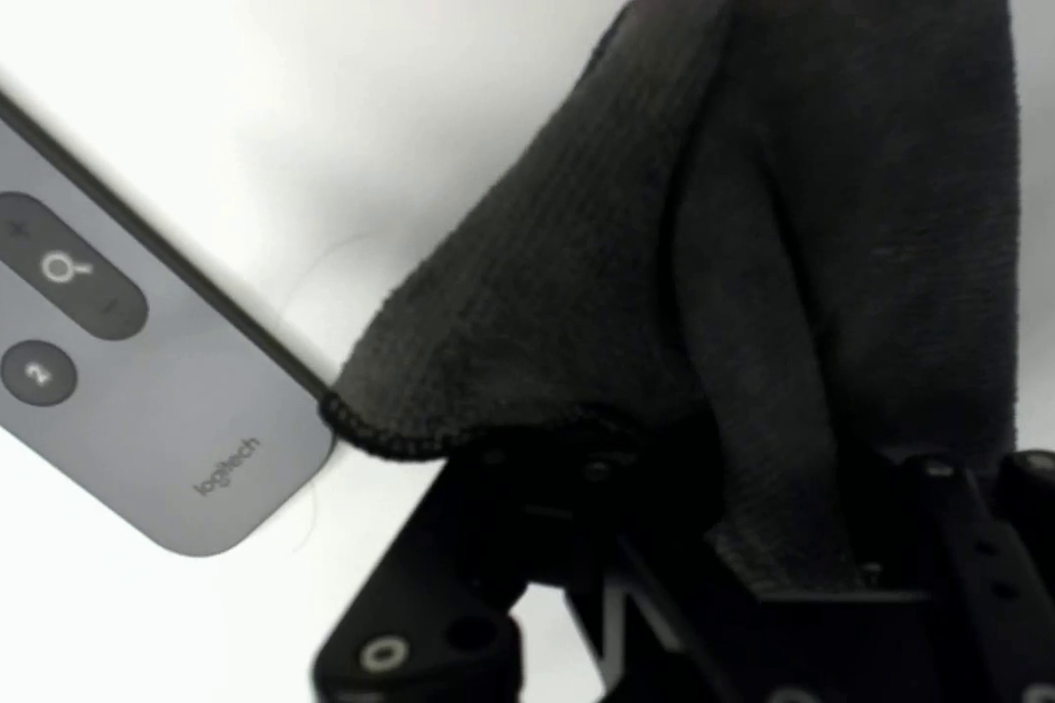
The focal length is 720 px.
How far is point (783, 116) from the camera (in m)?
0.12
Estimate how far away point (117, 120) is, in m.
0.13
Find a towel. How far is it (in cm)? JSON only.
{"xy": [584, 293], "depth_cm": 11.5}
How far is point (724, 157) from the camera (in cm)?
11.4
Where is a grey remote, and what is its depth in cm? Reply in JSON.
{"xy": [172, 390], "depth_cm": 14.3}
